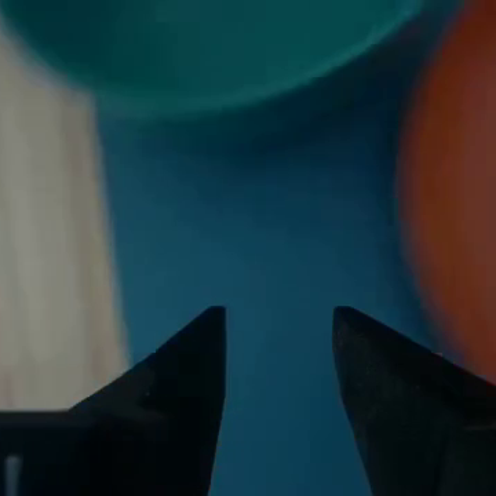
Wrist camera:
> Depth estimate for the placemat at (258, 236), please. Report lengths in mm.
171
> How should I move — left/right, up/down — so the gripper aims at the placemat at (258, 236)? Report lengths in mm. Use signs: + is right and down.
(-6, -3)
